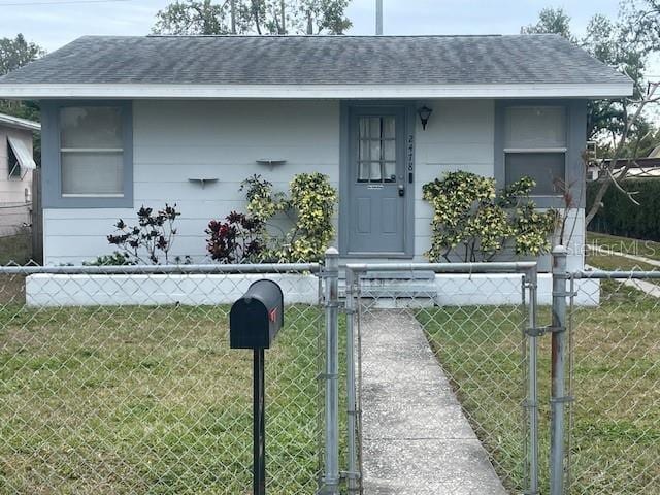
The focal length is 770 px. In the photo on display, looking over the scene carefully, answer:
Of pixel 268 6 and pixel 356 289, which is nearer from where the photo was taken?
pixel 356 289

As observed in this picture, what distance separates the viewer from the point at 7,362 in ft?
20.9

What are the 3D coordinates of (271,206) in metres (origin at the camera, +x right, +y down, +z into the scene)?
(-0.74, -0.52, 9.77)

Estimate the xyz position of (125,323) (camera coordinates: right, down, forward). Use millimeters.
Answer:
(-2143, 793, 8062)

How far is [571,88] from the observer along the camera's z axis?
30.6 ft

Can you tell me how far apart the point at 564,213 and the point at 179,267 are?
7406 millimetres

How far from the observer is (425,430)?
475 centimetres

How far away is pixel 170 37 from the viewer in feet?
42.3

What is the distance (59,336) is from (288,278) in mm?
2953

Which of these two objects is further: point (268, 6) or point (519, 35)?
point (268, 6)

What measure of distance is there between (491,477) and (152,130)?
7494 mm

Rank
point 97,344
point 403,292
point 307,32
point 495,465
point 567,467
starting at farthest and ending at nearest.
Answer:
point 307,32 > point 403,292 > point 97,344 > point 495,465 > point 567,467

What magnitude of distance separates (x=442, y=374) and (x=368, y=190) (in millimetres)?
4500

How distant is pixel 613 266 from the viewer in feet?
44.1

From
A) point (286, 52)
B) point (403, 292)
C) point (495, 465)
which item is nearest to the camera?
point (495, 465)

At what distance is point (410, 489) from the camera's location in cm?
384

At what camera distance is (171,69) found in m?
10.3

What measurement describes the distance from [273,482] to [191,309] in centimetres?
510

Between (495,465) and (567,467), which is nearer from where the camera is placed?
(567,467)

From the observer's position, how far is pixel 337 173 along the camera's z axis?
10148 mm

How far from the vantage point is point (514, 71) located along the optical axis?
998 cm

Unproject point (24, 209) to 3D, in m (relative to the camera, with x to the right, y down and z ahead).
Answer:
(-7.75, -0.95, 19.52)

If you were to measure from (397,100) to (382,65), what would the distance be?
715 millimetres
